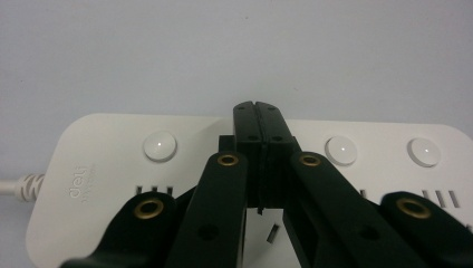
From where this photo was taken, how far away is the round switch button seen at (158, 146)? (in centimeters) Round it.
11 centimeters

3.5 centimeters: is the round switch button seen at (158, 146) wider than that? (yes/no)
no

